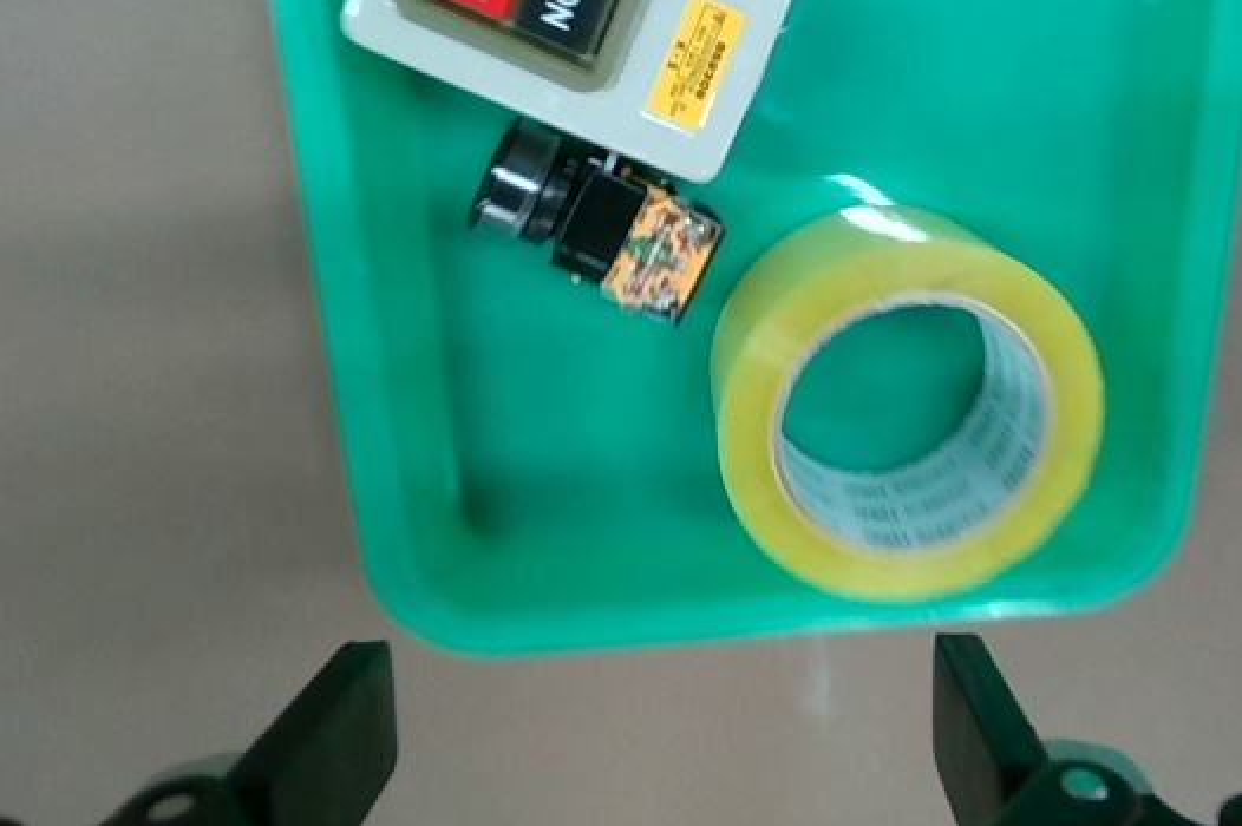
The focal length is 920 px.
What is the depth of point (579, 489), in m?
0.308
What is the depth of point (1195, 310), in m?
0.277
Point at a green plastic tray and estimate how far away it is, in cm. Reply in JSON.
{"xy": [374, 421], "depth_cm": 26.3}
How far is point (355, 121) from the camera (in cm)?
23.8
